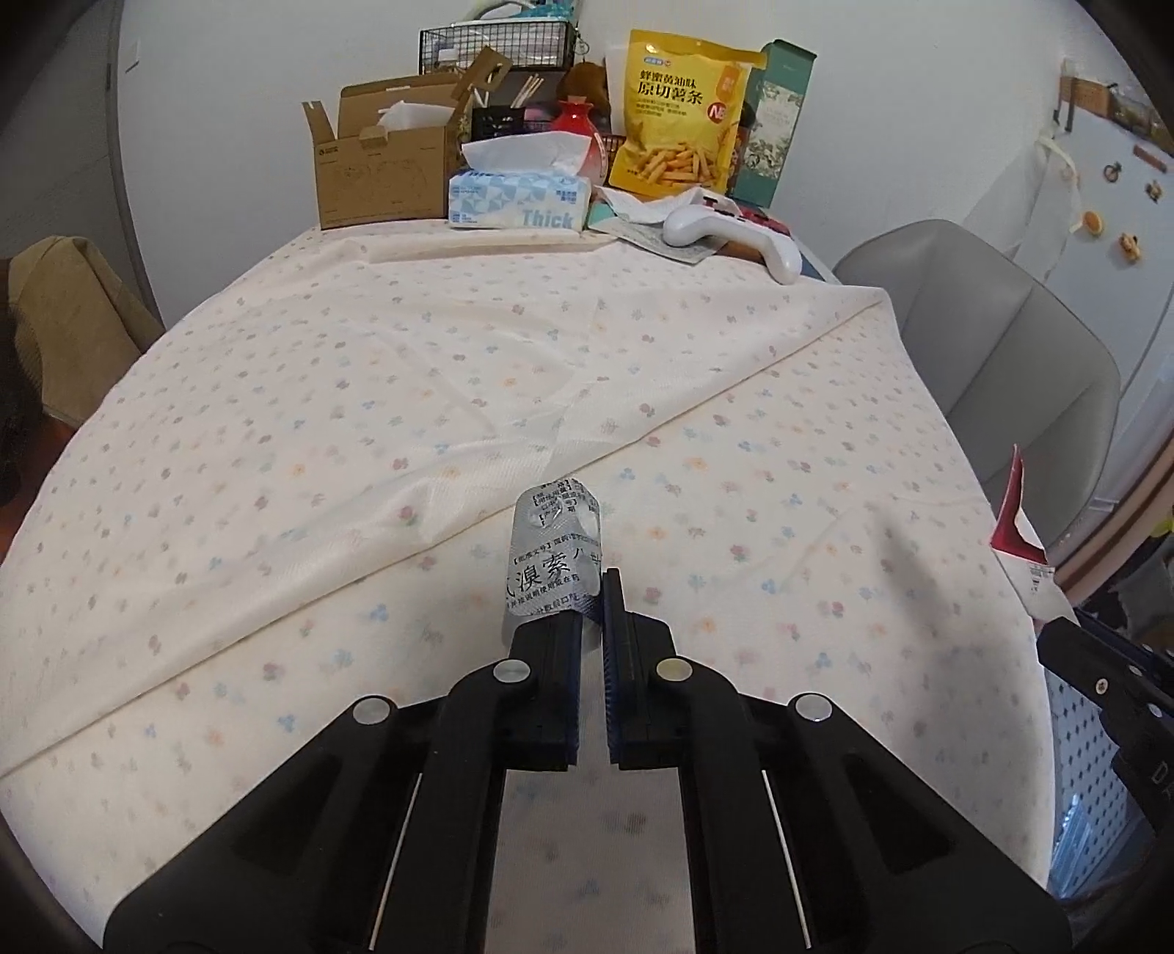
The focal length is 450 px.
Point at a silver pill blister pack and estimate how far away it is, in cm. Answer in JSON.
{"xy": [555, 551], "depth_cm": 11.5}
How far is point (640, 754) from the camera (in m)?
0.066
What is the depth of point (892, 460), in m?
0.250
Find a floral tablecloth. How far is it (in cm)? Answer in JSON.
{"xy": [367, 412], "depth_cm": 22.1}
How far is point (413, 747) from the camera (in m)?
0.065
